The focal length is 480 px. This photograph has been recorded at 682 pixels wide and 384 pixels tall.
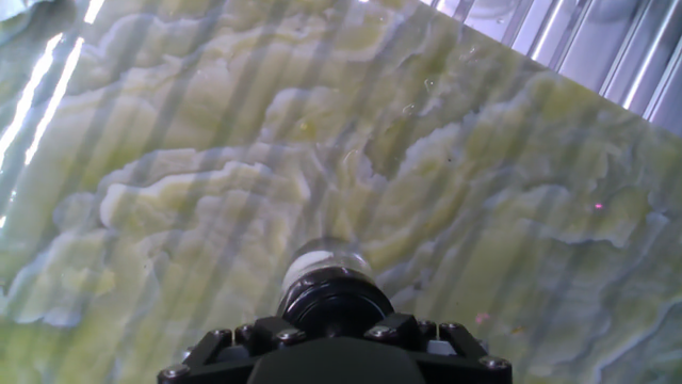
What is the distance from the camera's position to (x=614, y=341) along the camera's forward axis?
1.244 ft

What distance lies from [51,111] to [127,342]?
17.3cm

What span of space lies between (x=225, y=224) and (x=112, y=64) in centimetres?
13.6

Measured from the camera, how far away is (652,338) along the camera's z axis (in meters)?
0.381

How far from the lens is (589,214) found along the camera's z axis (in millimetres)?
369

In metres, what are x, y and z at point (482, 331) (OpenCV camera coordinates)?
(0.106, 0.110, 0.372)

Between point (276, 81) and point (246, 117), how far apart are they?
0.034 metres

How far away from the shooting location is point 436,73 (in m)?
0.353

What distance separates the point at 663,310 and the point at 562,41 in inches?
8.87

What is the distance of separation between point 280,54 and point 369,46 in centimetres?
6.4

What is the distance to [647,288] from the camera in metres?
0.377

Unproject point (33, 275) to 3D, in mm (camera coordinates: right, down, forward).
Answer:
(-222, 63, 346)

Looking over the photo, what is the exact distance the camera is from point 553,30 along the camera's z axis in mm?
359

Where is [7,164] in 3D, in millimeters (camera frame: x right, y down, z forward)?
(-236, -16, 339)

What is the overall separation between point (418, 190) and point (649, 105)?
189 millimetres

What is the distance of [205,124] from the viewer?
0.345 metres

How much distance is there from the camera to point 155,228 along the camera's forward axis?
13.73 inches

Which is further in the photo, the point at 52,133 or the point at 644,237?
the point at 644,237

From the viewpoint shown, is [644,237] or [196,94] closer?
[196,94]

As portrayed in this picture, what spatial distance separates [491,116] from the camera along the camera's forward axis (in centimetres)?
35.8

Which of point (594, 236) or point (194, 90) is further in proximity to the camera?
point (594, 236)
